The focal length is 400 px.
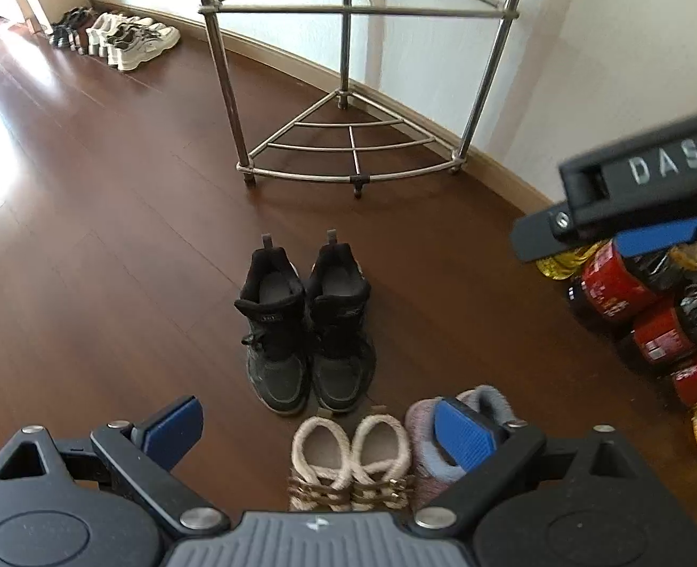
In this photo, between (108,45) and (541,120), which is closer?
(541,120)

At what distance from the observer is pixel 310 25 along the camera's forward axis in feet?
2.86

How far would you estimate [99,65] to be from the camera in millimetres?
1085

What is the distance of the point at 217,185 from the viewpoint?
2.827 feet

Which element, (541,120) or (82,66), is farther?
(82,66)

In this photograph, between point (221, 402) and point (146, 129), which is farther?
point (146, 129)

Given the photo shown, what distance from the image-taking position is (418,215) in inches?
33.83

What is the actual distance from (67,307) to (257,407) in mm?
487

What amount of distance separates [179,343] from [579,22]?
92.8 cm

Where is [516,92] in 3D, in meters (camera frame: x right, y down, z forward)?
(0.336, -0.382, 0.674)

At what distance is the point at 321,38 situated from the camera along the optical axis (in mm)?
891

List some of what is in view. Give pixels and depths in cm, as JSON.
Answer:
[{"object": "metal corner rack", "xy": [351, 137], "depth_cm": 92.5}, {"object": "grey-pink fuzzy slipper", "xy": [431, 468], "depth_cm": 53.9}, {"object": "dark wooden floor", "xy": [79, 281], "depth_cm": 74.0}]

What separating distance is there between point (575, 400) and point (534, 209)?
1.441 feet

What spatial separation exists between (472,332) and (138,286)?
69.0cm

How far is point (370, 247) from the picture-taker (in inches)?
32.25

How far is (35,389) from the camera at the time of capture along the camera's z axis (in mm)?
630

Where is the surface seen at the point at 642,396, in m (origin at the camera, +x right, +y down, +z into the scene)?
(0.702, 0.244, 0.720)

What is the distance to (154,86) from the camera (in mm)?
1019
